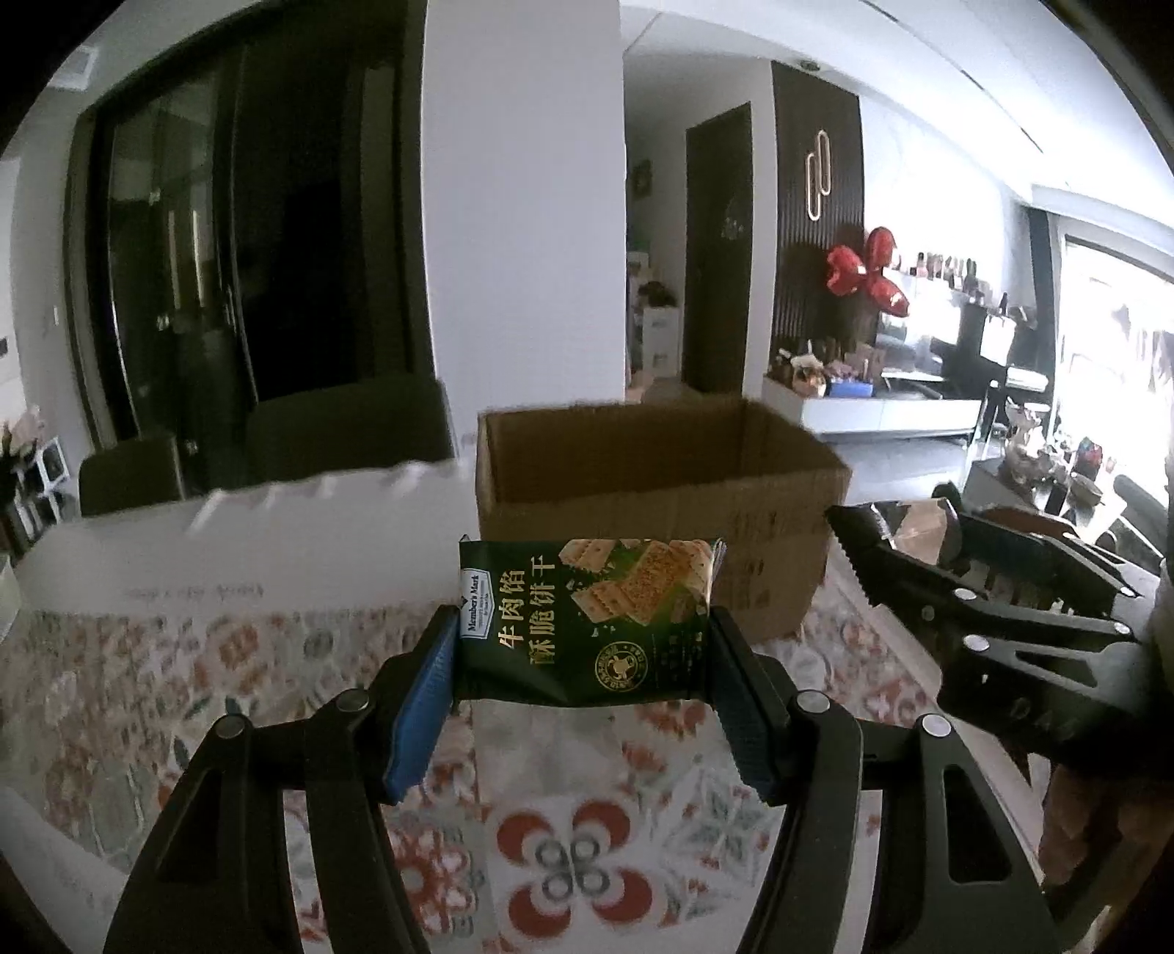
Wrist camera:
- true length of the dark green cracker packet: 6.5 centimetres
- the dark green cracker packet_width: 4.4 centimetres
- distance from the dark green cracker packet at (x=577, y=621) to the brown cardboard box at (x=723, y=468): 31.6 centimetres
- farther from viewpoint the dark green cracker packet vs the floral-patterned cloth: The floral-patterned cloth
